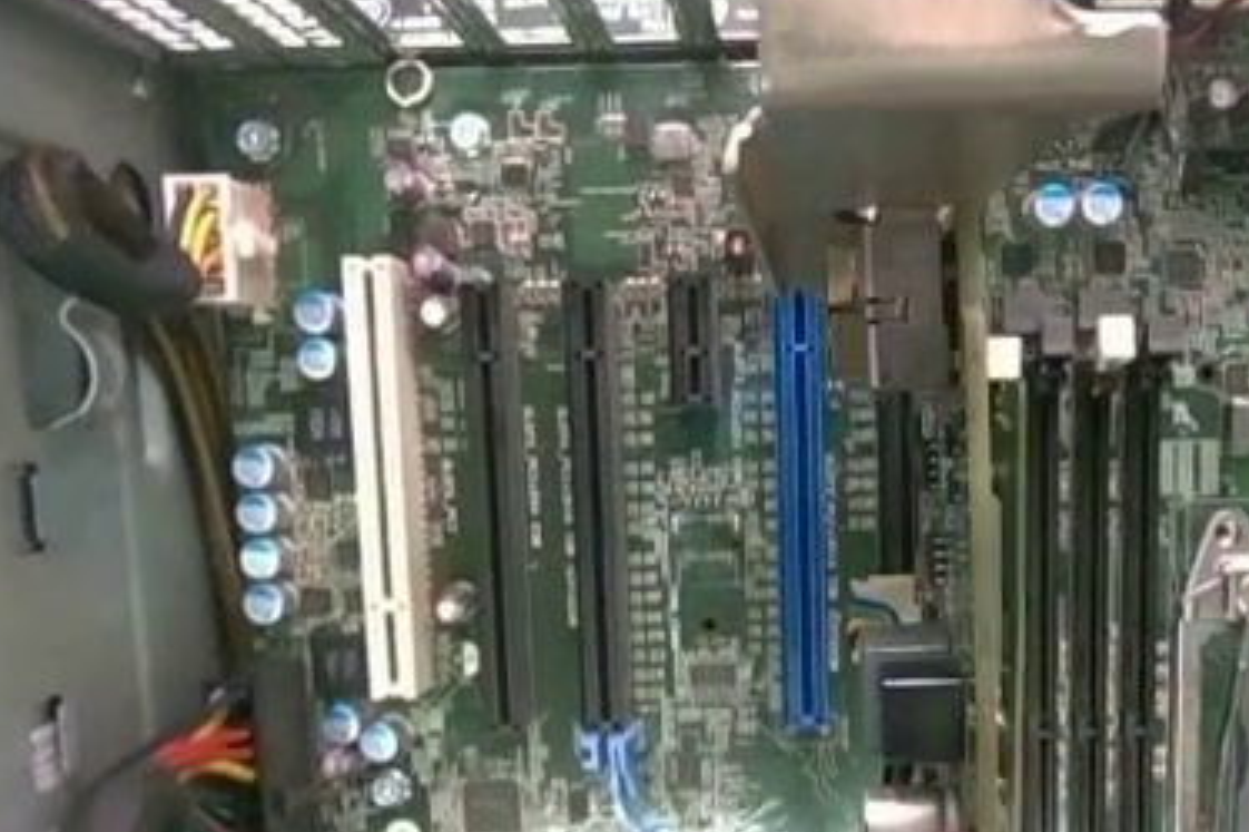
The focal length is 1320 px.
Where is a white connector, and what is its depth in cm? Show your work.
Location: (372, 282)
Endpoints: (373, 260), (404, 696)
Apparent size = sqrt((404 - 373)^2 + (696 - 260)^2) = 437 px
True size ≈ 8.4 cm
Distance from the camera = focal length * true size / apparent size = 1320 * 8.4 / 437 = 25.4 cm
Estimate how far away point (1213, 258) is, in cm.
26.3
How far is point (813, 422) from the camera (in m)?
0.262
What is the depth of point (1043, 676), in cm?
27.2
